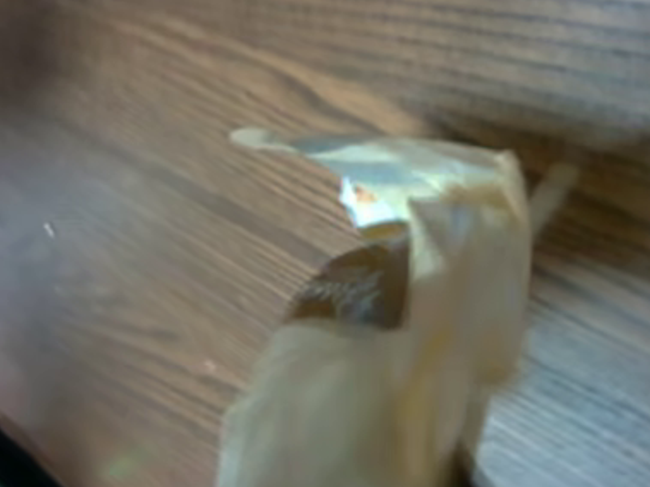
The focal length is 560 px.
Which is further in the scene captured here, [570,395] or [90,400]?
[90,400]

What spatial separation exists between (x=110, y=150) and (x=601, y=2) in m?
0.256

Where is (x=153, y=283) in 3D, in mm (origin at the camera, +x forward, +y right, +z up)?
(324, -95, -22)

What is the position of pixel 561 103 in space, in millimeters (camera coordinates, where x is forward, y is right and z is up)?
(172, 77, 45)

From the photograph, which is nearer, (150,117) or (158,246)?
(150,117)

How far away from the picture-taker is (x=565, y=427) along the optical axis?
0.199 metres

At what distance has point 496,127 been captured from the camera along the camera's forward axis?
18.7cm

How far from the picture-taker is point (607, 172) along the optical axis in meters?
0.169

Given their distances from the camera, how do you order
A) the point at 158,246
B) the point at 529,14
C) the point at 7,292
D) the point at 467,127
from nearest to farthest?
the point at 529,14
the point at 467,127
the point at 158,246
the point at 7,292

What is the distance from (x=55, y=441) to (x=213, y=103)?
1.064 ft

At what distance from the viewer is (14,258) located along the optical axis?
16.26 inches

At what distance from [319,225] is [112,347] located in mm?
195

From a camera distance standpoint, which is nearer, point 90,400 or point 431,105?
point 431,105

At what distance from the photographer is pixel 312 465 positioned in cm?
7.5

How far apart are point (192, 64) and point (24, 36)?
0.139m

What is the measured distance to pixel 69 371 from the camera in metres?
0.409

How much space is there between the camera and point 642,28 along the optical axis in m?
0.153

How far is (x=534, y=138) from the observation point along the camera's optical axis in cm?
18.0

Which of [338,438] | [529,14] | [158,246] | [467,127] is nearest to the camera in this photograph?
[338,438]

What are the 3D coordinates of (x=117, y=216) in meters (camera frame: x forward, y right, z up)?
(0.329, -0.117, 0.015)

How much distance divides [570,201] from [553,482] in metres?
0.110

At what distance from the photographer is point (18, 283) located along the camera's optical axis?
1.376ft

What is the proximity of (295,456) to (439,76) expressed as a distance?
6.10 inches
